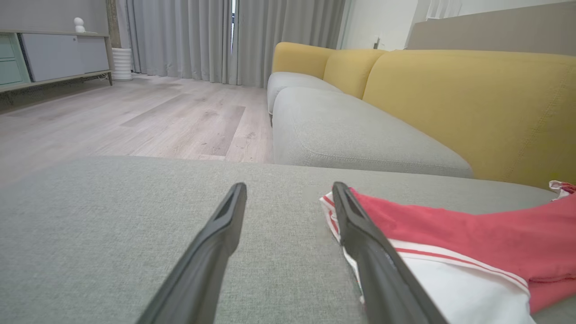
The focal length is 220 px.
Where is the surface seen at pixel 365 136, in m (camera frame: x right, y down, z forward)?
(0.231, -0.105, 0.651)

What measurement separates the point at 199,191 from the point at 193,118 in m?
1.637

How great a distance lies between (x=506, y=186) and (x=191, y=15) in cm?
379.8

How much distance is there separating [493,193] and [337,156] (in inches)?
12.50

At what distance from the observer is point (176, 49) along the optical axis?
3.144 meters

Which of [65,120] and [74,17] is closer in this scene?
[65,120]

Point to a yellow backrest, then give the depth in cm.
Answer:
(473, 104), 71.8 cm

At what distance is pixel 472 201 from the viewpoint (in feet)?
1.119

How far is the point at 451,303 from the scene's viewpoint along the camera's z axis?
0.540 ft

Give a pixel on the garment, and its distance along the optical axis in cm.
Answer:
[449, 229], 22.5 cm

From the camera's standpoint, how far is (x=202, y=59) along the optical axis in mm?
3232

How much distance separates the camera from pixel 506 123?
0.610 metres

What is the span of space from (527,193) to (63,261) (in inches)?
28.85

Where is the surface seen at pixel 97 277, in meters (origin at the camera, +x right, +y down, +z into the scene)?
(-0.146, 0.082, 0.162)

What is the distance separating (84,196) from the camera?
246 millimetres

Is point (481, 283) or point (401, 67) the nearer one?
point (481, 283)

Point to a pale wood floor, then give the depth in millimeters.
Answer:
(135, 117), 1574 millimeters

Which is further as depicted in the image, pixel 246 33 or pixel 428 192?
pixel 246 33

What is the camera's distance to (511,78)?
23.92 inches

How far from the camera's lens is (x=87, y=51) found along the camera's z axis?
190.2cm
